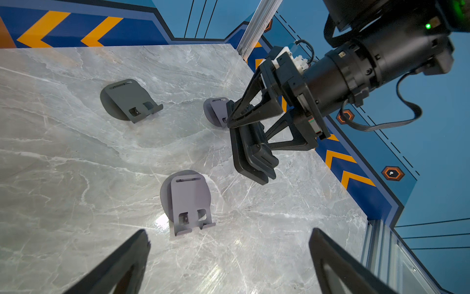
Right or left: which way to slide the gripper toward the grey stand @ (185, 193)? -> Easy: left.
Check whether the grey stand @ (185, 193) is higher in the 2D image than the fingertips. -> Yes.
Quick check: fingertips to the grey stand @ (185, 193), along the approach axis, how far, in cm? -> 13.7 centimeters.
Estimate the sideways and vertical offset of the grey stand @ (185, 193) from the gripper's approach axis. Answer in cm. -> Move 7.0 centimeters left and 9.4 centimeters down.
